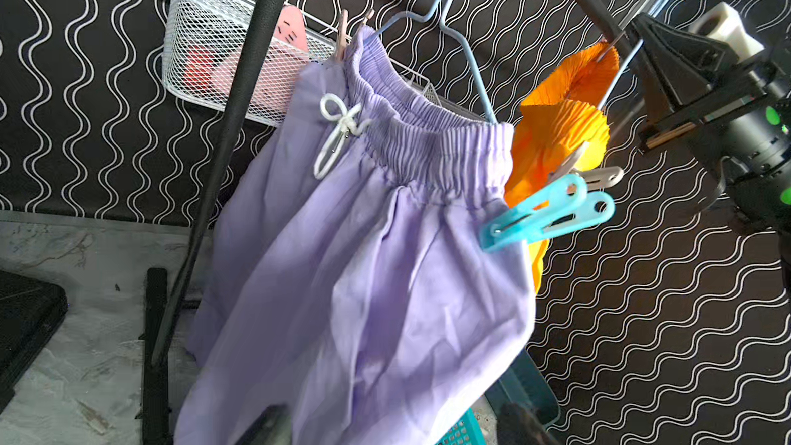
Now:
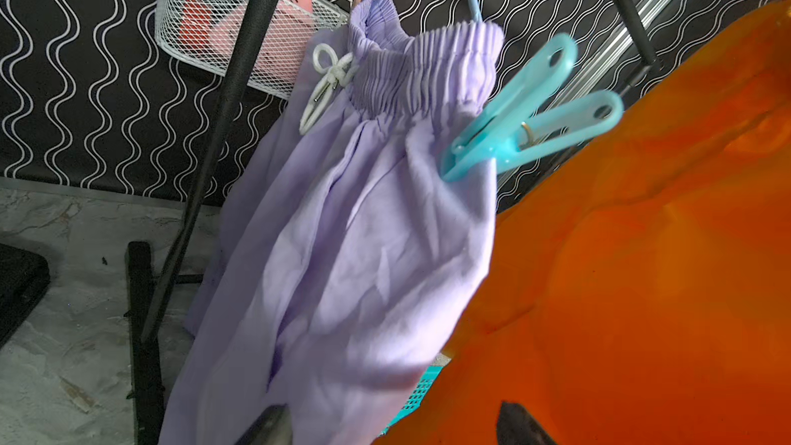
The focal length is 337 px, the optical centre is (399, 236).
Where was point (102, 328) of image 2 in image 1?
[115, 352]
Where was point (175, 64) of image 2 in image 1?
[181, 102]
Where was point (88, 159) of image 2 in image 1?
[102, 192]
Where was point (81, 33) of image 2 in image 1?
[95, 77]
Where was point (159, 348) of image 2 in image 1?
[168, 371]
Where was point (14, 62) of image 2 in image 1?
[34, 107]
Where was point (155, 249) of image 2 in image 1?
[169, 274]
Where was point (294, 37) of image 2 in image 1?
[286, 70]
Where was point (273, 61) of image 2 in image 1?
[270, 95]
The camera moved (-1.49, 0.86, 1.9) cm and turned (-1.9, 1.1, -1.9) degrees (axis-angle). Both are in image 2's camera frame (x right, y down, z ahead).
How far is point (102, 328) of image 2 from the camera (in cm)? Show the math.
Same point in image 1: (115, 352)
Lens distortion: small
Corrected for the turn = (115, 352) rotated by (1.9, -1.1, 1.9) degrees = (103, 332)
Disparity in y = 332 - 328 = 4 px, too small to triangulate
Depth: about 42.6 cm
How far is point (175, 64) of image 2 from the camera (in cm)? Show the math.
Same point in image 1: (181, 102)
Lens distortion: small, but non-square pixels can throw off triangulation
Depth: about 47.4 cm
